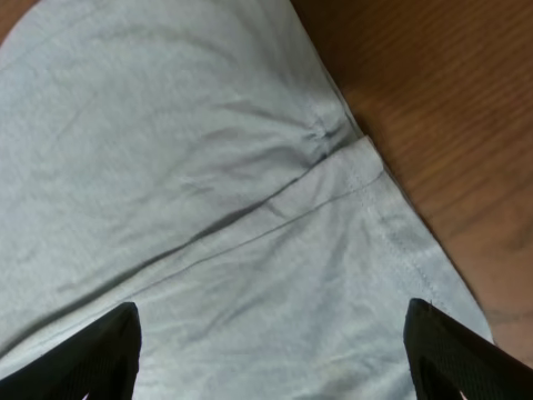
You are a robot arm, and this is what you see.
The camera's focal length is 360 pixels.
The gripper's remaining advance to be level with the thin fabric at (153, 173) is 5.6 inches.
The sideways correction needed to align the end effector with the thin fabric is 2.9 inches left.
